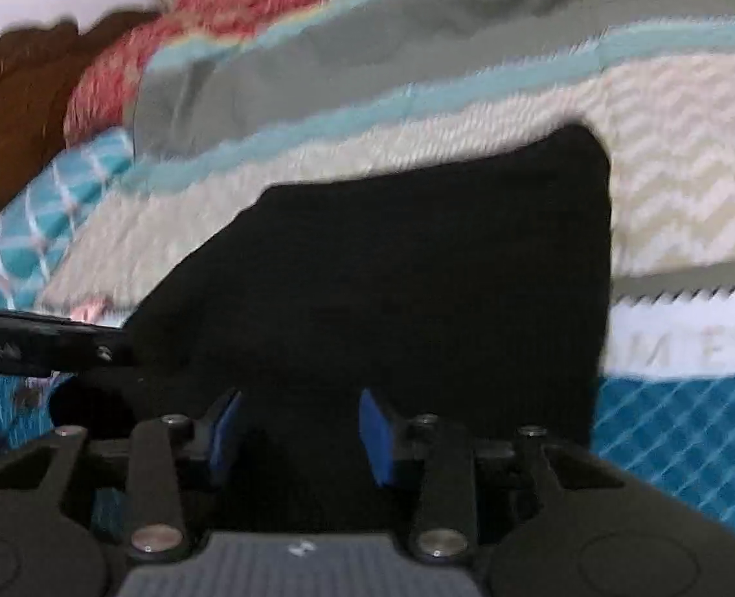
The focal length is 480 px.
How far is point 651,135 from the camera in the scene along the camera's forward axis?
0.963ft

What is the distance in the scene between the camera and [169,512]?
0.196 feet

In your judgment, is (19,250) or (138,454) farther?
(19,250)

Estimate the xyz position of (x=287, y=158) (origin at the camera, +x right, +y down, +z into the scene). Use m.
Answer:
(-0.097, -0.176, 0.590)

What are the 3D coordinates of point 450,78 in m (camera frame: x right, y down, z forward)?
(0.108, -0.266, 0.549)

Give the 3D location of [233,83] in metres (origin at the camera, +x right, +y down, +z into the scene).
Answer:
(-0.238, -0.397, 0.816)

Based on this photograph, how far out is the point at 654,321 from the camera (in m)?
0.201

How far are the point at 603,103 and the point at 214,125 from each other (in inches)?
26.52

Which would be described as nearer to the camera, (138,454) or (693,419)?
(138,454)

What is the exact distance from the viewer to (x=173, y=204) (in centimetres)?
68.3

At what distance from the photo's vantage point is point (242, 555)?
2.09 inches

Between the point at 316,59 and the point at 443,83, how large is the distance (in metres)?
0.290

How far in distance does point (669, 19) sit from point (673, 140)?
0.252m

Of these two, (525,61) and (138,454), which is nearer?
(138,454)

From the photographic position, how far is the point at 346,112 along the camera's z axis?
621mm

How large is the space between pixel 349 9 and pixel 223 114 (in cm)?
29.2

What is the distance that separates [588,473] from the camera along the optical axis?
78mm

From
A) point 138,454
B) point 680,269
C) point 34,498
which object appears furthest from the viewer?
point 680,269

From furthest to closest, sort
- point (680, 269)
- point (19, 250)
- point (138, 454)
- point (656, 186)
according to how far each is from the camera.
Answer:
point (19, 250), point (656, 186), point (680, 269), point (138, 454)

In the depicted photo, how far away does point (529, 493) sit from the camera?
7.4 cm

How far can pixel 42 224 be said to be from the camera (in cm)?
72.1

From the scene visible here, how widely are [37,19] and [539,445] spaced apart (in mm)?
1711

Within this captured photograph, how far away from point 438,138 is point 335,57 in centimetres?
37.4
